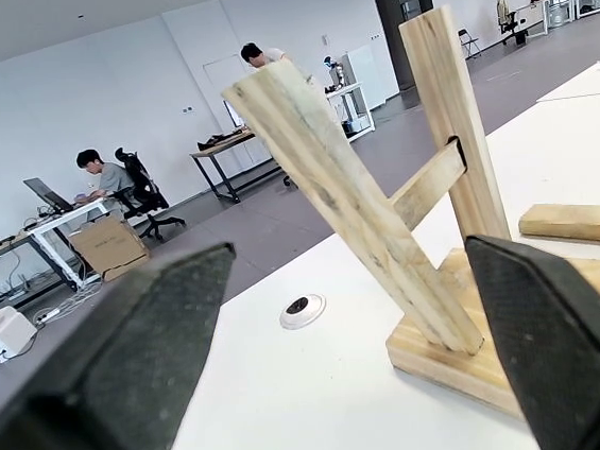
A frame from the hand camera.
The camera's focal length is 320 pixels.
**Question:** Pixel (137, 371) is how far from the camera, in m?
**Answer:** 0.059 metres

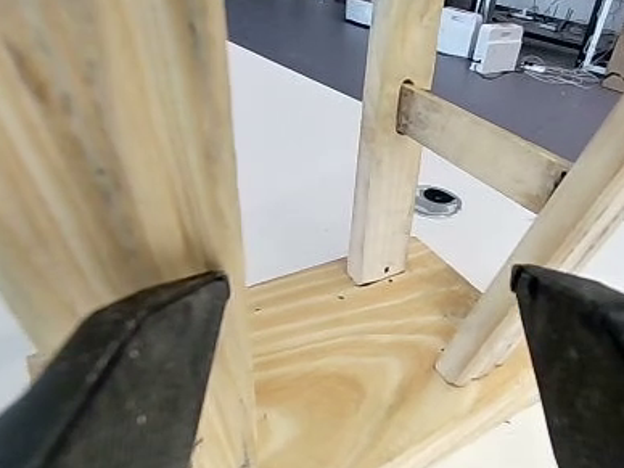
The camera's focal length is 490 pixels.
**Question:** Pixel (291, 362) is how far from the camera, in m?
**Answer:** 0.242 metres

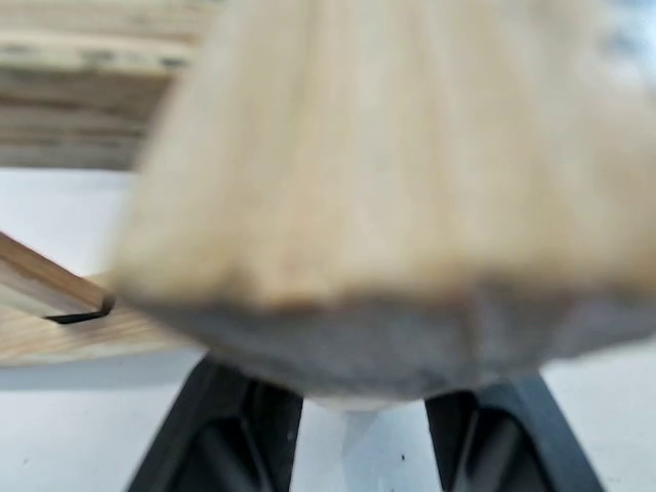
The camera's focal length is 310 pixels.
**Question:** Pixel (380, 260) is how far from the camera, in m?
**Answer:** 0.039 metres

